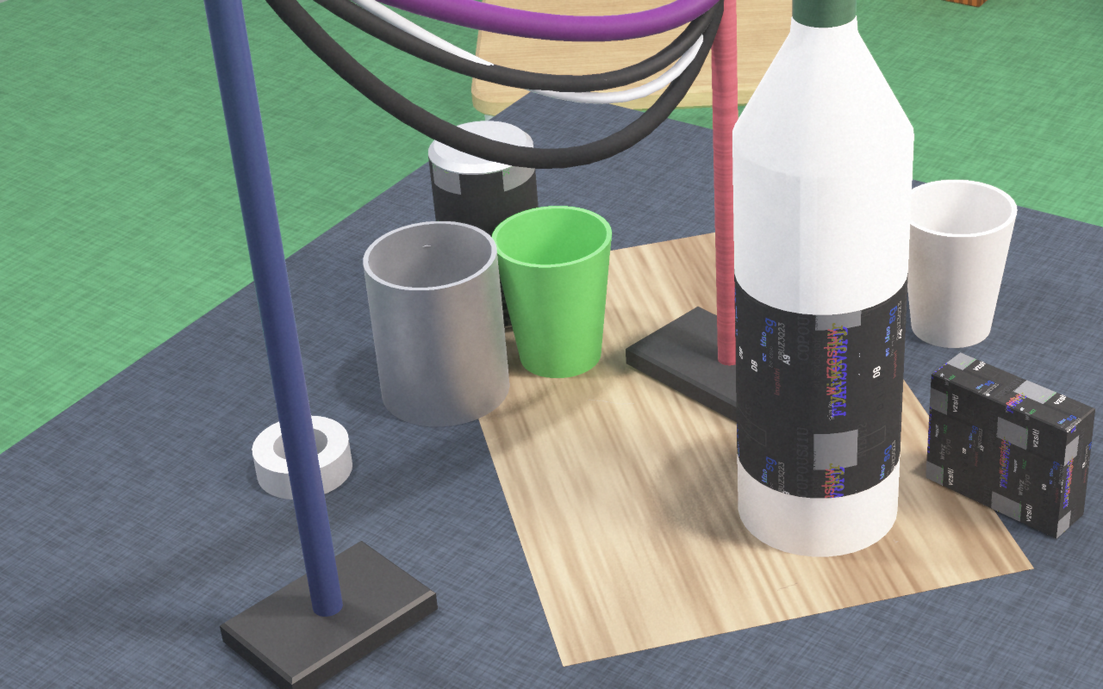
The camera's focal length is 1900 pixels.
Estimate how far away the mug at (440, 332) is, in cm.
116.4
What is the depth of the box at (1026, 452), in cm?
100.5
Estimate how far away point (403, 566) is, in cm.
104.1
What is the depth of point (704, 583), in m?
1.012
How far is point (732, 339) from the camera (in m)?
1.144
